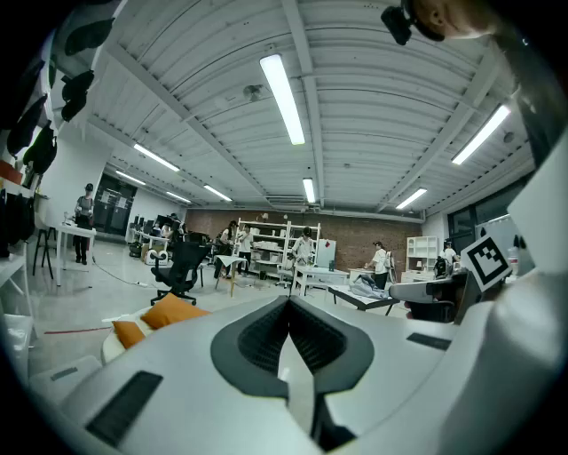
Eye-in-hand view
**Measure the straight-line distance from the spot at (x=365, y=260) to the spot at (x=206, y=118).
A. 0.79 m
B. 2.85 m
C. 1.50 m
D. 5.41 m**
D

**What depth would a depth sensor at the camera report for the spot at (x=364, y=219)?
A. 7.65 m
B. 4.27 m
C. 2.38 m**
B

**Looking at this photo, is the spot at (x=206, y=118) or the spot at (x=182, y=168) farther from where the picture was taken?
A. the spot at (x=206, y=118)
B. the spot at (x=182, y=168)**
B

